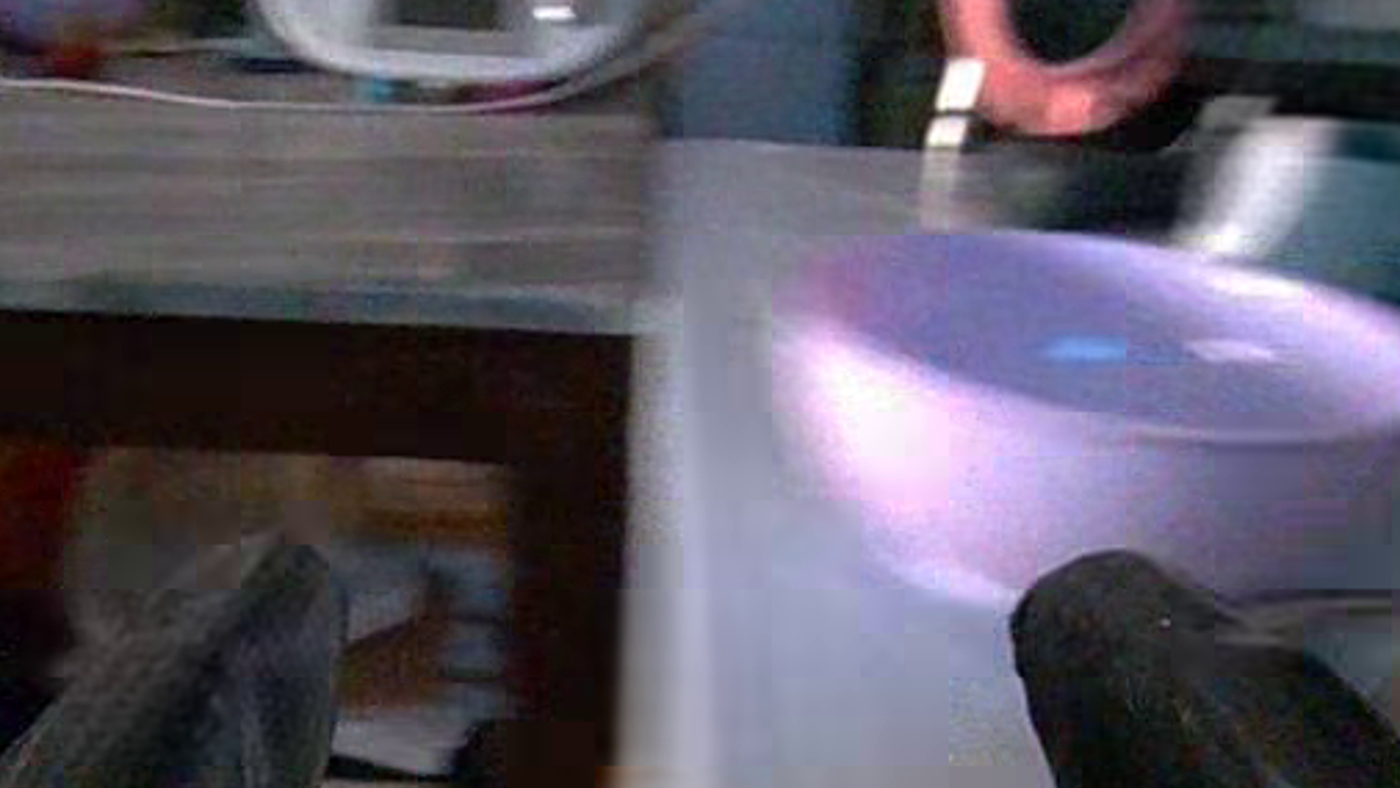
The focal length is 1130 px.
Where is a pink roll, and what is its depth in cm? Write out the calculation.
Pixel: (1033, 95)
Endpoints: (944, 9), (1188, 9)
Apparent span = 1188 - 944 = 244 px
True span ≈ 13.1 cm
Depth = focal length × true span / apparent span = 1130 × 13.1 / 244 = 60.7 cm
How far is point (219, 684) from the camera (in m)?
0.073
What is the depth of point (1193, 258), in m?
0.292
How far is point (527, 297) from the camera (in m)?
0.443
